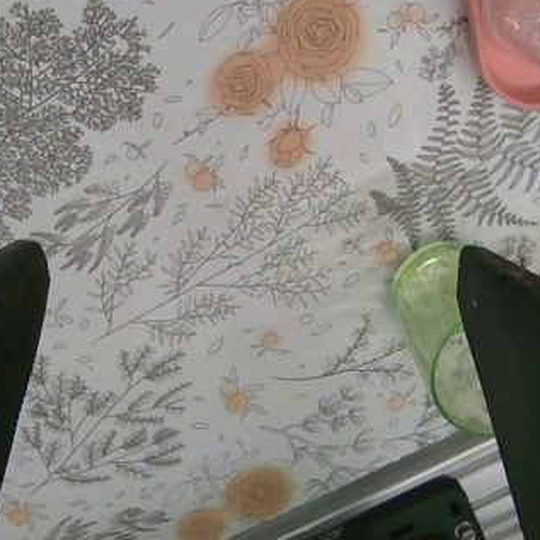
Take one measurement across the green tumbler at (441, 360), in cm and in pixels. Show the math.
Actual size ≈ 9.3 cm
Opposite edges: (422, 245), (452, 425)
Size in pixels = √((452 − 422)² + (425 − 245)²) = 182 px
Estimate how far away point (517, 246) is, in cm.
36.6
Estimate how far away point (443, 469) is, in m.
0.406
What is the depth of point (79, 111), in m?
0.312
